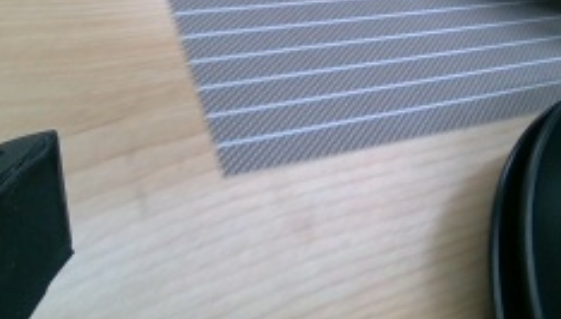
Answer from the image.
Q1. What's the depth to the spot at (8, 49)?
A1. Roughly 184 millimetres

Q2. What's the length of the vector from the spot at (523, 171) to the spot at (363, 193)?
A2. Roughly 54 millimetres

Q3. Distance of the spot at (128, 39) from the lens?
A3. Roughly 199 millimetres

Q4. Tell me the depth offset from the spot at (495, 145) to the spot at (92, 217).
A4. Roughly -55 millimetres

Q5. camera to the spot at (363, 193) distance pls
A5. Roughly 192 millimetres

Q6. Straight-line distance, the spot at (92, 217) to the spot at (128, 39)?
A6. Roughly 73 millimetres

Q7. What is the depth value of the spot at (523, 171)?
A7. Roughly 171 millimetres

